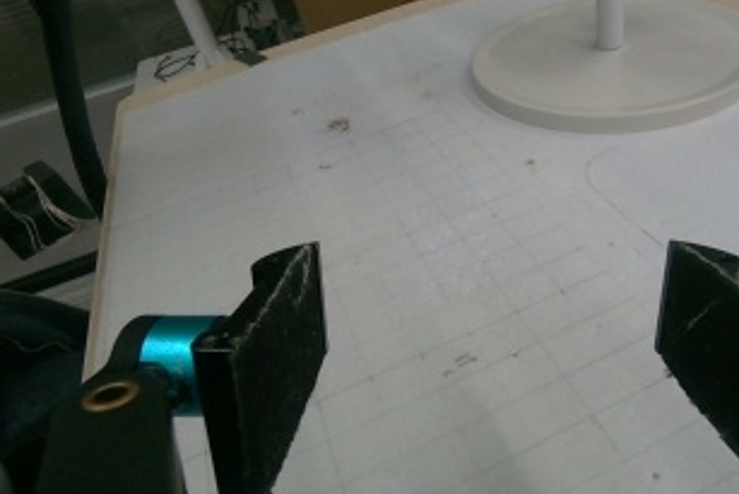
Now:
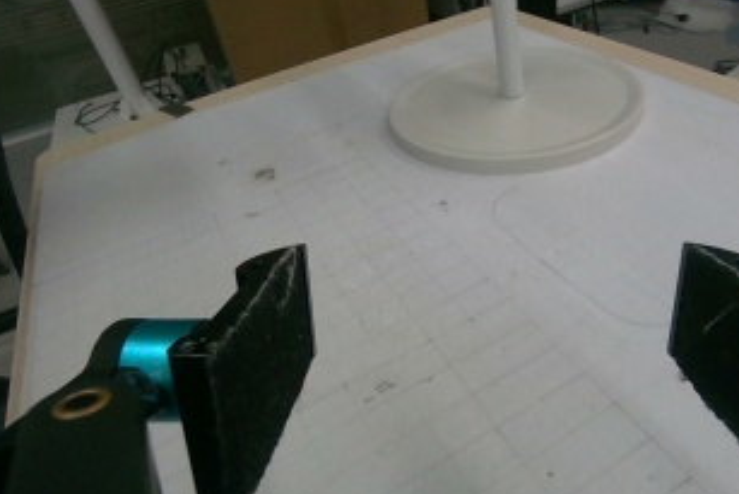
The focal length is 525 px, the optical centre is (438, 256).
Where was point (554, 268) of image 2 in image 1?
[659, 240]
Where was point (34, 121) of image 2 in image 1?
[119, 73]
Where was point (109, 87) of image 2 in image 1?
[186, 42]
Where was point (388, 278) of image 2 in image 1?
[470, 241]
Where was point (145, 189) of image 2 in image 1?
[219, 137]
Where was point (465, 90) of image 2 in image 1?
[556, 40]
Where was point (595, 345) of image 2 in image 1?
hidden
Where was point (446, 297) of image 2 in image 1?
[534, 265]
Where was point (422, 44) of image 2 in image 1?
out of view
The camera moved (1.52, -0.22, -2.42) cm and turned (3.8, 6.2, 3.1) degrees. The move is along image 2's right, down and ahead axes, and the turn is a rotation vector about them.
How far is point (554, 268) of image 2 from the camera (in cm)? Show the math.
In image 1: (659, 240)
Lens distortion: small
Corrected for the turn = (659, 240) rotated by (-3.8, -6.2, -3.1) degrees = (595, 265)
Parallax in x = 595 - 554 = 41 px
Pixels from centre = 595 - 438 = 157 px
Depth = (focal length * move right - pixels from centre * move ahead) / parallax = (525 * 1.52 - 157 * (-2.42)) / 41 = (798 - (-379.94)) / 41 = 1177.94 / 41 = 28.7 cm
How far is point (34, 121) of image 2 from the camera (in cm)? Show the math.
In image 1: (119, 73)
Lens distortion: small
Corrected for the turn = (119, 73) rotated by (-3.8, -6.2, -3.1) degrees = (34, 119)
Parallax in y = 119 - 121 = -2 px, too small to triangulate
Depth: about 242.6 cm
